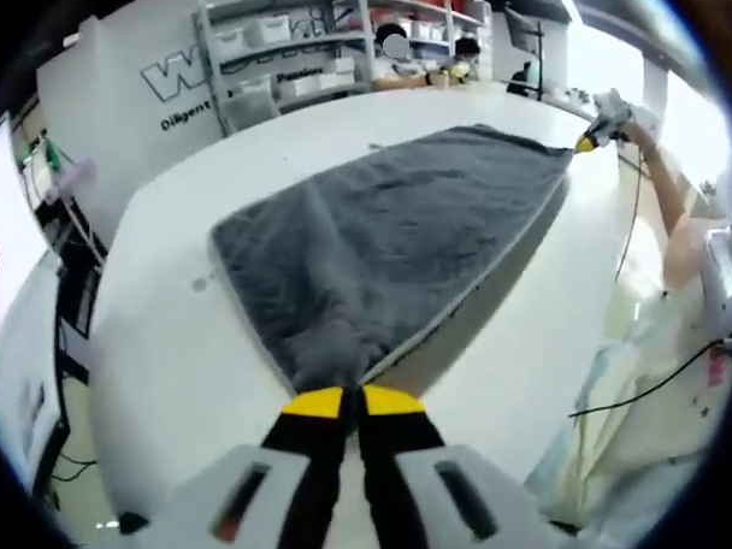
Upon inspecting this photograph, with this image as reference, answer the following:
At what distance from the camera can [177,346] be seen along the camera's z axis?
0.20 m

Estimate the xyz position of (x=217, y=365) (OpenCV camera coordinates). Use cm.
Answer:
(-13.2, 8.2, 18.7)

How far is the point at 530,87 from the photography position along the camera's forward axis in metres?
1.31

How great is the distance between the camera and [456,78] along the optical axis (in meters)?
1.12

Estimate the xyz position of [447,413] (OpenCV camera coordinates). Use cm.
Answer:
(5.7, 9.7, 15.0)

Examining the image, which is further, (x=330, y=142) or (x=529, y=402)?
(x=330, y=142)

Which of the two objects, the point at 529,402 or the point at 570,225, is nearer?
the point at 529,402

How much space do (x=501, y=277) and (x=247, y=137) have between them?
0.86 m

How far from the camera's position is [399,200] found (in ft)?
0.94

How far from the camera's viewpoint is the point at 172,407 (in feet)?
0.51

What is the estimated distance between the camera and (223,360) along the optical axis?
0.626 ft

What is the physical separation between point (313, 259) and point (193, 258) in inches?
8.05

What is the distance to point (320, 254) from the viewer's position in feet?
0.73

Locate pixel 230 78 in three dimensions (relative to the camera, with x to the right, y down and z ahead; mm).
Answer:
(-1320, -1908, 1641)

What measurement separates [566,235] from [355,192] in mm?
291

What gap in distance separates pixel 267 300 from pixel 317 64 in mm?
3111

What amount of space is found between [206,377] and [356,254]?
7.08 inches

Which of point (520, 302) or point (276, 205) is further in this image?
point (276, 205)

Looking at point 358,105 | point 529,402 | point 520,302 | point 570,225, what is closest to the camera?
point 529,402

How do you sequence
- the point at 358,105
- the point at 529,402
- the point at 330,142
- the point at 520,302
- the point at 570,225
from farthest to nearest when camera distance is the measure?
the point at 358,105 > the point at 330,142 > the point at 570,225 > the point at 520,302 > the point at 529,402

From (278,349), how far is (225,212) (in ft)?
0.96

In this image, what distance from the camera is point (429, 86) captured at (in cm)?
117.5

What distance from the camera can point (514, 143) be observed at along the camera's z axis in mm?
451
